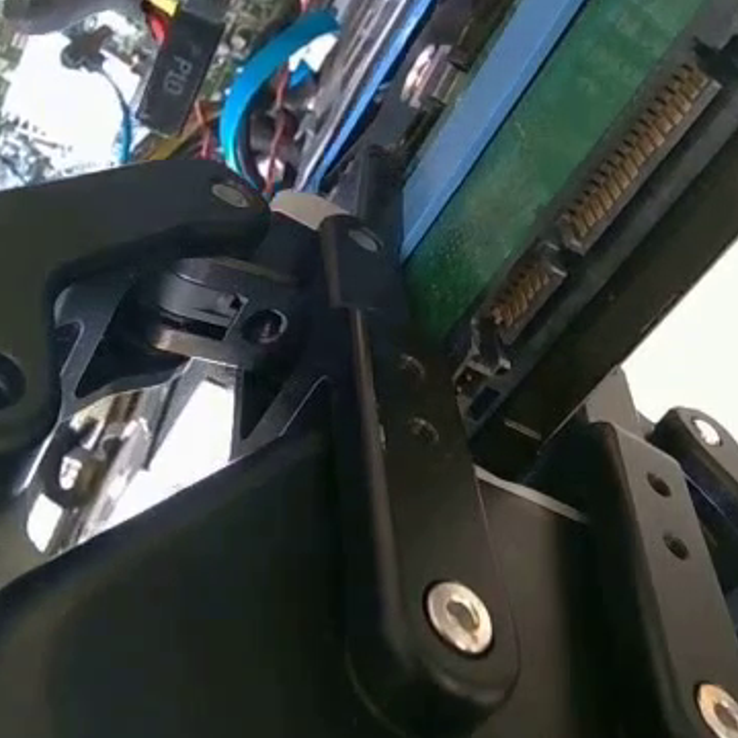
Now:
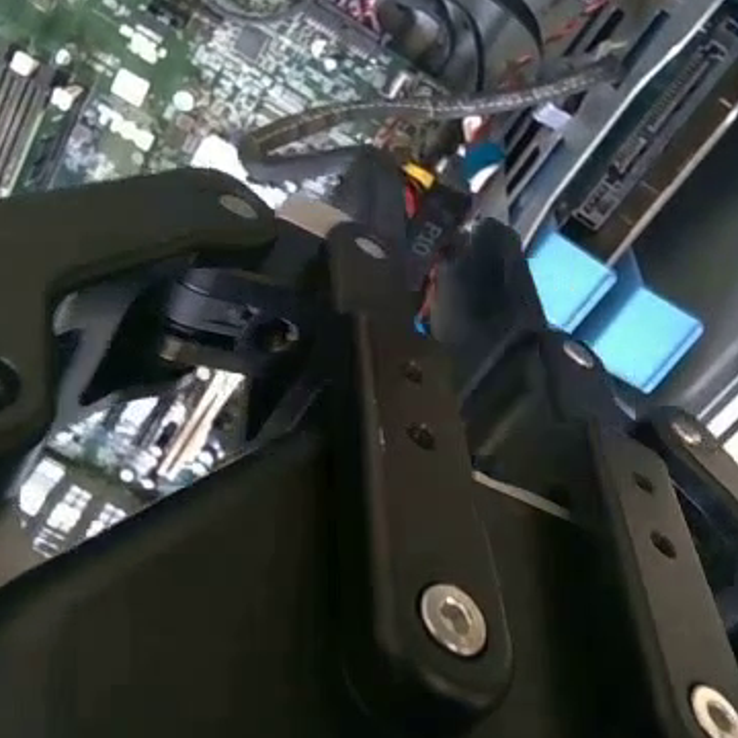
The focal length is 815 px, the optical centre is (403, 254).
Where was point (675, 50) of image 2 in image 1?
out of view
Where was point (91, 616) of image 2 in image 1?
on the gripper
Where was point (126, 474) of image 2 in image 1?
hidden
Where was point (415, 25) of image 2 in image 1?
out of view
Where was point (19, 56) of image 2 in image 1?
out of view
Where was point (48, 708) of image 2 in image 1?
on the gripper
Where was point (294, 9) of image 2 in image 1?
out of view
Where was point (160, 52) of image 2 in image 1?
out of view
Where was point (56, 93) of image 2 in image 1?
out of view
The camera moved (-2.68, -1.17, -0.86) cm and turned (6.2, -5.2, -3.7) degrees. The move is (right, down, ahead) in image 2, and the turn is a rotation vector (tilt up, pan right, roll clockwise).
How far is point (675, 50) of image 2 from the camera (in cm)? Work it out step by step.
Same point in image 1: out of view, so can't triangulate
Depth ≈ 19.2 cm
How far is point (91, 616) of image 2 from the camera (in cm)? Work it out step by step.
Same point in image 1: it moves with the camera, so can't triangulate
Depth ≈ 6.1 cm
